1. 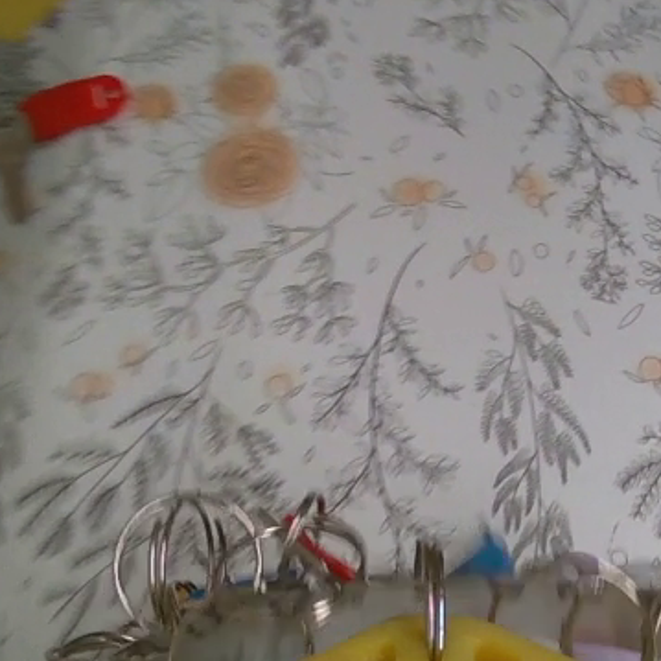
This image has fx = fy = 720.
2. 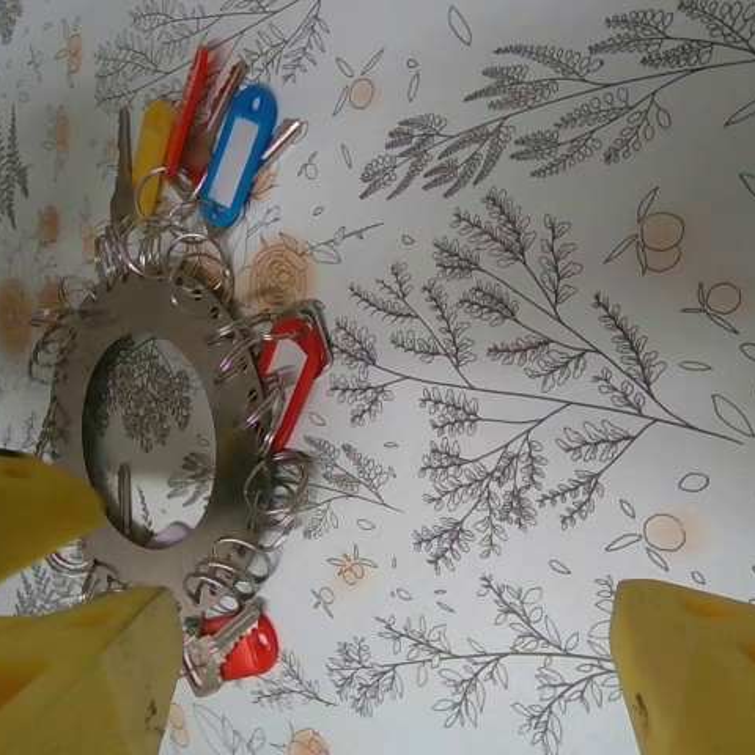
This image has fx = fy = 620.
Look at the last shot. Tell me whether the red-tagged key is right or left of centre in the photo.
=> left
